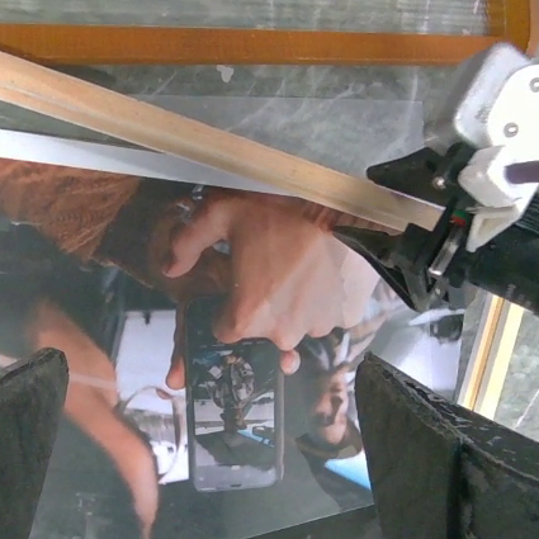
Looking through the camera, the pane at [447, 13] is about 0.421 meters away.
The side offset from the fingertips to the pane at [447, 13] works out to 0.170 meters to the right.
